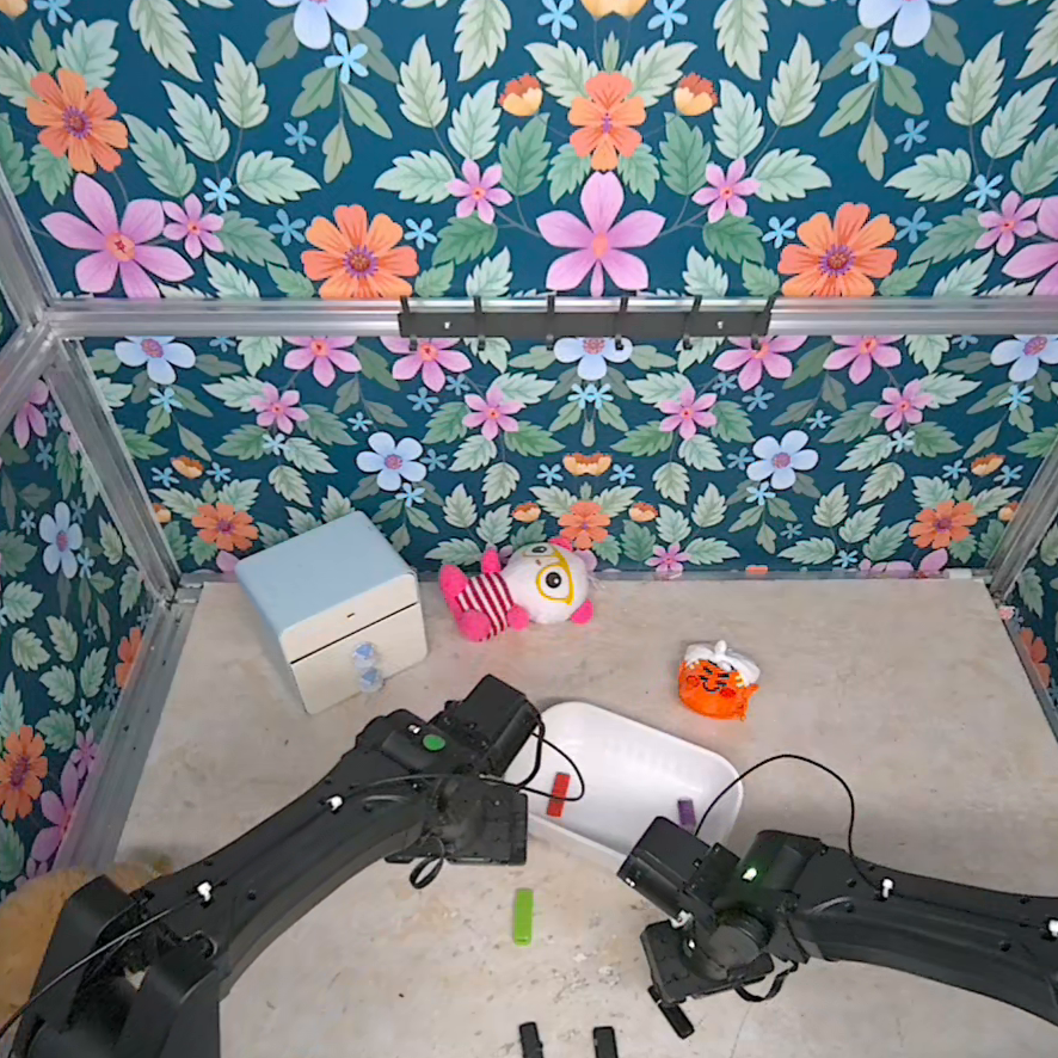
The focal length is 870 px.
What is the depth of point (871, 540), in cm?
122.5
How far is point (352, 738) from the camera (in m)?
1.06
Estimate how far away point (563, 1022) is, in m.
0.85
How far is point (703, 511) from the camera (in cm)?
118.8
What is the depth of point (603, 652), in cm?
115.5
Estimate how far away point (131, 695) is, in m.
1.16
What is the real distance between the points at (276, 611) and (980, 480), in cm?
90.6
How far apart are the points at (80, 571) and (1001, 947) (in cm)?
104.5
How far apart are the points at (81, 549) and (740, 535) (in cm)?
85.4
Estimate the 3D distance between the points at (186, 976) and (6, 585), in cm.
68.5
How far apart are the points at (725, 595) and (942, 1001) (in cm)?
57.7
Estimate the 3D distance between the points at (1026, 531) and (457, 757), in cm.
94.8
